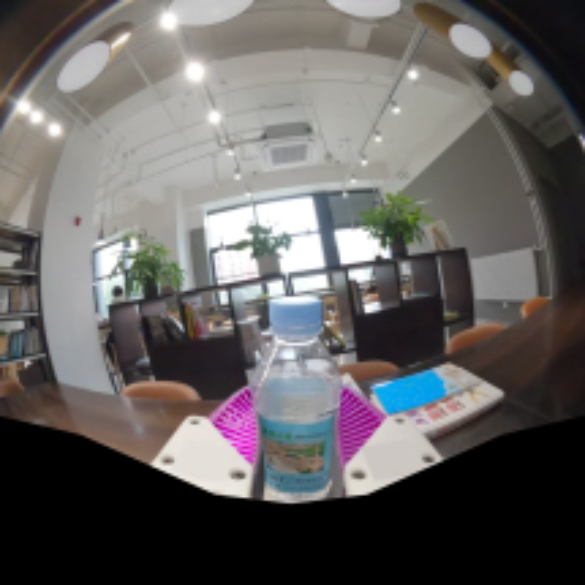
Q1. I want the one farther from the camera, the spot at pixel (393, 216) or the spot at pixel (352, 115).
A1. Looks like the spot at pixel (352, 115).

Q2. I want the one farther from the camera, the spot at pixel (159, 110) or the spot at pixel (254, 213).
A2. Looks like the spot at pixel (254, 213).

Q3. I want the one farther from the camera, the spot at pixel (161, 210) or the spot at pixel (303, 159).
A3. Looks like the spot at pixel (161, 210).

Q4. How far off is the spot at pixel (221, 385) from whoever took this picture? Answer in m.
A4. 1.51m, roughly.

Q5. Based on this photo, what's the distance between the spot at pixel (393, 216) and the spot at pixel (161, 210)? Answer in m.
A5. I'd say 5.88m.

